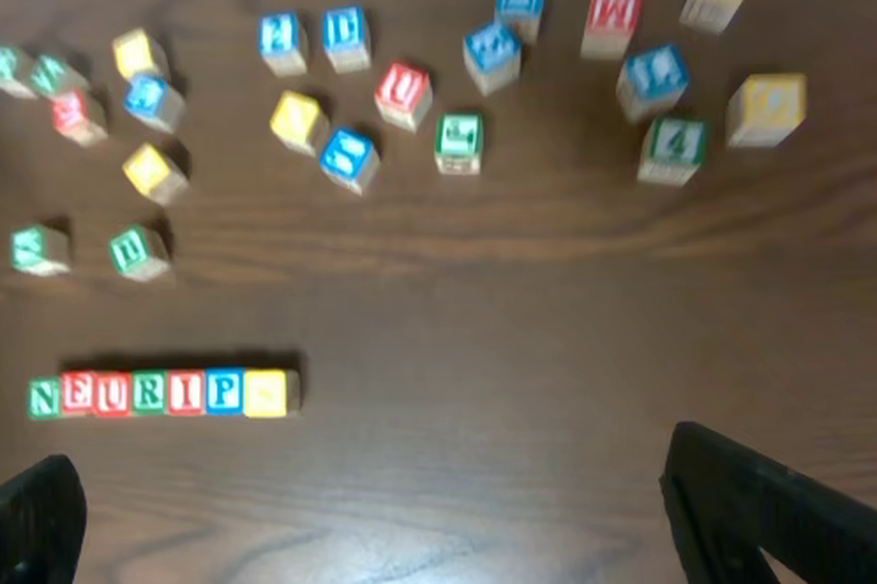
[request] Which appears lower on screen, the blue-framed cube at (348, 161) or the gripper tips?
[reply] The gripper tips.
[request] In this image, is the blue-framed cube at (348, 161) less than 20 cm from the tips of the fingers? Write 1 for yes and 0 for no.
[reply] 0
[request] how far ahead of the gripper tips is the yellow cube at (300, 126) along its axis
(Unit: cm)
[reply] Approximately 35.6 cm.
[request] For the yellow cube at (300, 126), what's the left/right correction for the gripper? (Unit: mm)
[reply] Left by 43 mm.
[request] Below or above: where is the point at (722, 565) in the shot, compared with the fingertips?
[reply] Below.
